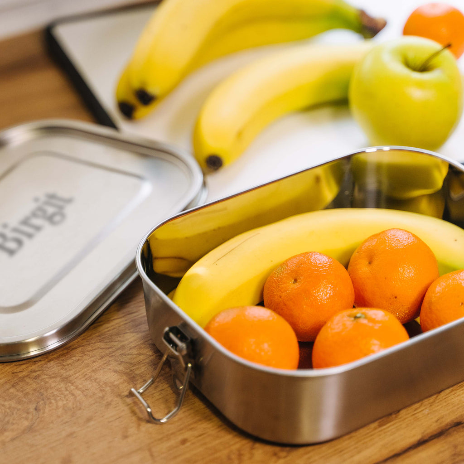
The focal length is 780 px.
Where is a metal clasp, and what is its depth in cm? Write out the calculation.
Pixel: (185, 359)
Edge pixels: (154, 422), (182, 332)
Size in the image = sqrt((182 - 154)**2 + (422 - 332)**2) = 94 px
True size ~ 4.8 cm
Distance from the camera = focal length * true size / size in the image = 780 * 4.8 / 94 = 39.8 cm
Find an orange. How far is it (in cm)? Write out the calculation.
Pixel: (355, 336)
Edge pixels: (313, 350), (400, 322)
Size in the image = sqrt((400 - 313)**2 + (350 - 322)**2) = 91 px
True size ~ 4.6 cm
Distance from the camera = focal length * true size / size in the image = 780 * 4.6 / 91 = 39.4 cm
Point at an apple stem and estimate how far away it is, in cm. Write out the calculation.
Pixel: (431, 58)
Edge pixels: (418, 71), (450, 43)
Size in the image = sqrt((450 - 418)**2 + (71 - 43)**2) = 43 px
True size ~ 3.1 cm
Distance from the camera = focal length * true size / size in the image = 780 * 3.1 / 43 = 56.2 cm
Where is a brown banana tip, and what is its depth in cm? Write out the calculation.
Pixel: (370, 24)
Edge pixels: (359, 15), (379, 31)
Size in the image = sqrt((379 - 359)**2 + (31 - 15)**2) = 26 px
True size ~ 2.4 cm
Distance from the camera = focal length * true size / size in the image = 780 * 2.4 / 26 = 72.0 cm
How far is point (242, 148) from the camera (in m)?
0.616
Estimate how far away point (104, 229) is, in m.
0.550
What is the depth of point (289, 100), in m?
0.647
